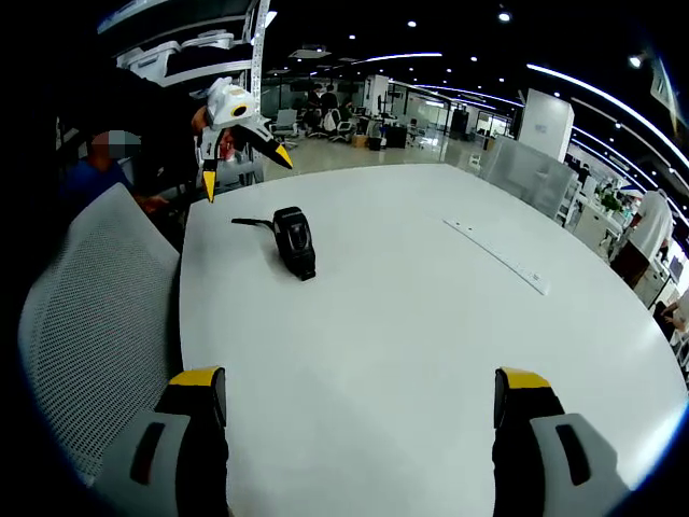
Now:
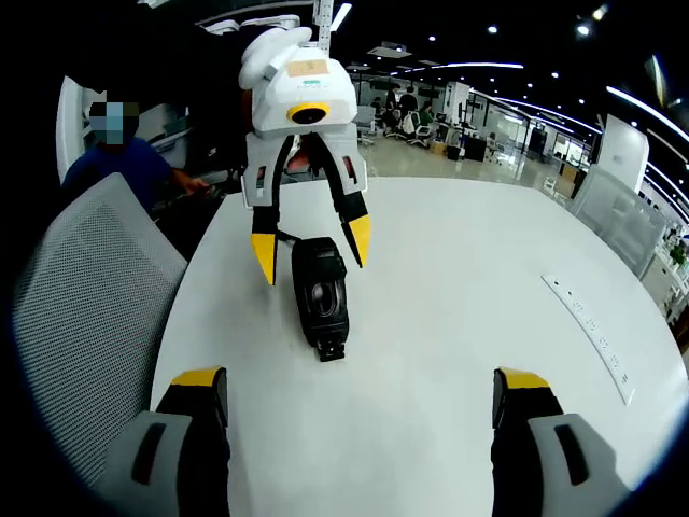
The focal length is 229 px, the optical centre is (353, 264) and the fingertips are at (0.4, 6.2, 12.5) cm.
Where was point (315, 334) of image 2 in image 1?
[296, 261]
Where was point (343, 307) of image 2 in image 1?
[311, 246]
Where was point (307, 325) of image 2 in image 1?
[290, 259]
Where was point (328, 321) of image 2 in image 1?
[304, 251]
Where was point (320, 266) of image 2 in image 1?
[294, 220]
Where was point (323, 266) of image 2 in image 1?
[296, 220]
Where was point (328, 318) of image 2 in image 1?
[303, 249]
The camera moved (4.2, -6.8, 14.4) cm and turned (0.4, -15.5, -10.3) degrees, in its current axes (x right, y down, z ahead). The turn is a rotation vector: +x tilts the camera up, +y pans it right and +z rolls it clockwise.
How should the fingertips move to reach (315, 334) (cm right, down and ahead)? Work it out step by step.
Same point in image 1: (296, 261)
Lens distortion: small
With the camera's turn undone = (296, 261) rotated by (-0.4, 15.5, 10.3) degrees = (360, 258)
Parallax in y = 258 - 334 = -76 px
Pixels from centre = 258 - 264 = -6 px
Depth = (focal length × move down - pixels from centre × move ahead) / parallax = (229 × (-6.8) - (-6) × 14.4) / (-76) = (-1557.2 - (-86.4)) / (-76) = -1470.8 / (-76) = 19.4 cm
Right of the camera ≈ -3.3 cm
Down from the camera ≈ 6.1 cm
From the fingertips = (right, down, depth) - fingertips = (-3.3, 6.1, 19.4) - (0.4, 6.2, 12.5) = (-3.7, -0.1, 6.9) cm
Would the fingertips close on that exact spot? no
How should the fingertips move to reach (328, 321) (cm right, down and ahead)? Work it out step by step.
Same point in image 1: (304, 251)
Lens distortion: small
With the camera's turn undone = (304, 251) rotated by (-0.4, 15.5, 10.3) degrees = (369, 250)
Parallax in y = 250 - 321 = -71 px
Pixels from centre = 250 - 264 = -14 px
Depth = (focal length × move down - pixels from centre × move ahead) / parallax = (229 × (-6.8) - (-14) × 14.4) / (-71) = (-1557.2 - (-201.6)) / (-71) = -1355.6 / (-71) = 19.1 cm
Right of the camera = (x - centre x) × depth / focal length = (328 - 353) × 19.1 / 229 = -2.1 cm
Down from the camera = (y - centre y) × depth / focal length = (321 - 264) × 19.1 / 229 = 4.8 cm
From the fingertips = (right, down, depth) - fingertips = (-2.1, 4.8, 19.1) - (0.4, 6.2, 12.5) = (-2.5, -1.4, 6.6) cm
Would the fingertips close on that exact spot? no
